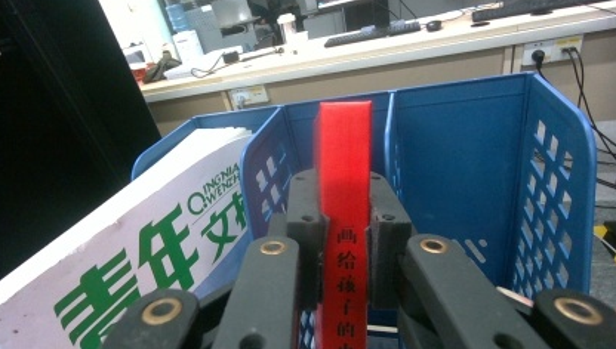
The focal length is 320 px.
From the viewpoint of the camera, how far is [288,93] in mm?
1469

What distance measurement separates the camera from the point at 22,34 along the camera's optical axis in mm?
1067

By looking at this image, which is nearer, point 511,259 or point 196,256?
point 196,256

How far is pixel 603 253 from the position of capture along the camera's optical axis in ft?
3.727

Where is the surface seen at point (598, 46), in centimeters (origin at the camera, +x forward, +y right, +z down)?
(111.7, 101.0, -44.5)

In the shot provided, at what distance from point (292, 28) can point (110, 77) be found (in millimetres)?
834

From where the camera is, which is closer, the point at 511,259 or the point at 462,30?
the point at 511,259

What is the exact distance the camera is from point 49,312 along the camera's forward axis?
5.81 inches

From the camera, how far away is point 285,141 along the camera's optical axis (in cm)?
24.5

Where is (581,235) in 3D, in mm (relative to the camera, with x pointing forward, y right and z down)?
(143, 122, 27)

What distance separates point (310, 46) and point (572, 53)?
108.0 centimetres

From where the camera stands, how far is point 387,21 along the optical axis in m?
1.692

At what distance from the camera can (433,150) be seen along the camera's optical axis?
0.777ft

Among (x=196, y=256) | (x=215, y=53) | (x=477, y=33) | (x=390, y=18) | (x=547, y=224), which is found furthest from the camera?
(x=215, y=53)

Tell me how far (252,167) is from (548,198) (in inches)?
6.71

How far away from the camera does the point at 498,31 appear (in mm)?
1180

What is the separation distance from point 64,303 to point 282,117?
0.553ft

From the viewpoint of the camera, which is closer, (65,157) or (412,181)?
(412,181)

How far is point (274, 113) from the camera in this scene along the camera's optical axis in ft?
0.770

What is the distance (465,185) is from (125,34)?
13.265 feet

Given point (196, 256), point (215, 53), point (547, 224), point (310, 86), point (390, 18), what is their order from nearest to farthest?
point (547, 224), point (196, 256), point (310, 86), point (390, 18), point (215, 53)

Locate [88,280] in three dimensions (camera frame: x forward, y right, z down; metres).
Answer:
(0.161, -0.112, 0.054)

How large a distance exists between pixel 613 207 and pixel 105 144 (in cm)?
207.8
